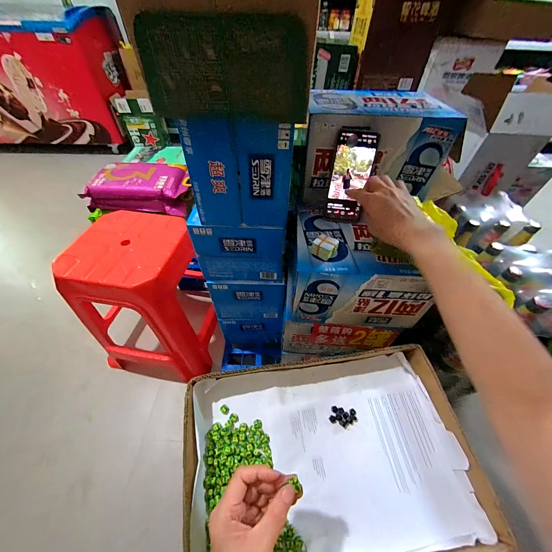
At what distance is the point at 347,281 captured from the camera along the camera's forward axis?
0.422 meters

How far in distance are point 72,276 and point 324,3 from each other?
239.3 centimetres

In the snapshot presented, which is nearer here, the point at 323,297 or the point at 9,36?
the point at 323,297

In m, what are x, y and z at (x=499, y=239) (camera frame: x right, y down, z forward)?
(0.573, -0.094, 0.609)

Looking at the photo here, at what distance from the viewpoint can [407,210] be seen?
32.0 cm

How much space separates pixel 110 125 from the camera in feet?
5.976

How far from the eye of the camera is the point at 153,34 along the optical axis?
24.8 cm

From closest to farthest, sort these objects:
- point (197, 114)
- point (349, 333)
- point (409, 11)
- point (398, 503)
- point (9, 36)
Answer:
1. point (197, 114)
2. point (398, 503)
3. point (349, 333)
4. point (409, 11)
5. point (9, 36)

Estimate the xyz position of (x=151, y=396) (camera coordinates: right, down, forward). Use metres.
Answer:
(-0.448, 0.436, 0.856)

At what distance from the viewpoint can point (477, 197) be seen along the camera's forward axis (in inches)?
28.18

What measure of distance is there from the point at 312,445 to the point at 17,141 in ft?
8.815

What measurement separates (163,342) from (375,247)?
625mm

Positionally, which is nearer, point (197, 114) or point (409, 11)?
point (197, 114)

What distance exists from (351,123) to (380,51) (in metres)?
0.767

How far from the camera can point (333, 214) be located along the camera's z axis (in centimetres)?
49.5

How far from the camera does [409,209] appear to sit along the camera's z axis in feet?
1.051

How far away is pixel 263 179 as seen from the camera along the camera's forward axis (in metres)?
0.407

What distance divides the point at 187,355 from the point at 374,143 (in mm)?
765

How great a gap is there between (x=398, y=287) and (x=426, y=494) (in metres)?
0.329

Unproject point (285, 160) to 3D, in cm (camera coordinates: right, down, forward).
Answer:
(1.5, -18.7, 38.2)

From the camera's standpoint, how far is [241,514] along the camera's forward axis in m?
0.242

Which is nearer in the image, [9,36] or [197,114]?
[197,114]

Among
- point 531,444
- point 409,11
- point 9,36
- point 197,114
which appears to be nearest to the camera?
point 531,444
